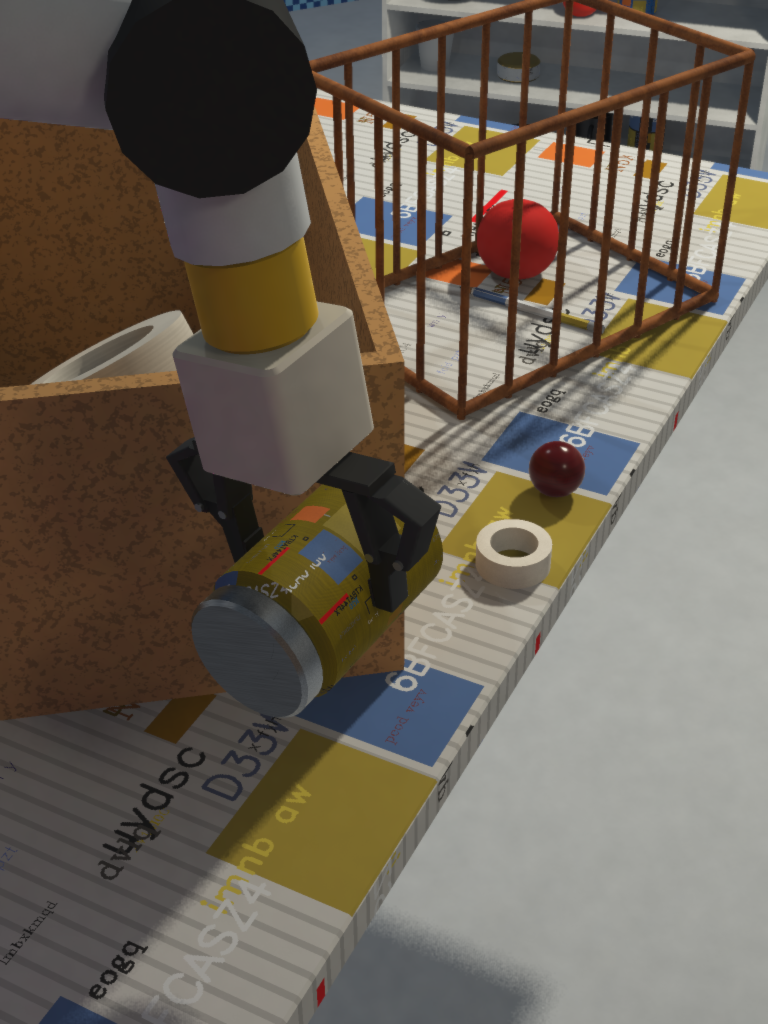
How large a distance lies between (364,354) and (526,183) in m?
0.744

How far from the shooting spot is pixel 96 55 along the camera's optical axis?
489 millimetres

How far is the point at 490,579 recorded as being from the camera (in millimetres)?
930

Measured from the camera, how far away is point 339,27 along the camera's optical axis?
4.443 m

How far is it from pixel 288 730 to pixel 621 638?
1.432 m

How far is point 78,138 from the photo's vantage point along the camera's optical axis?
103.0 cm

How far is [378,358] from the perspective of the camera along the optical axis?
737 millimetres

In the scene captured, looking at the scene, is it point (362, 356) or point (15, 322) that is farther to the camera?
point (15, 322)

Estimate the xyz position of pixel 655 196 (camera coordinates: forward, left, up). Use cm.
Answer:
(110.4, -21.2, 24.6)

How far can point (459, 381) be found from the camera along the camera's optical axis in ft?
3.495

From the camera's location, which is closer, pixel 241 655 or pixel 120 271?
pixel 241 655

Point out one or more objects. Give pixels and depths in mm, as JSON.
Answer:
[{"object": "ball", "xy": [556, 469], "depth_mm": 980}]

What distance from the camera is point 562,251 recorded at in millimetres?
1065

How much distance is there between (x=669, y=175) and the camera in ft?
4.713

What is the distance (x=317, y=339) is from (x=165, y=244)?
1.808 ft

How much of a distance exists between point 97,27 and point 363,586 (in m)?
0.267

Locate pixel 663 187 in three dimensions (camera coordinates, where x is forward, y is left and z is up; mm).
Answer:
(1414, -279, 324)

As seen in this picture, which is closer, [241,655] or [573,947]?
[241,655]
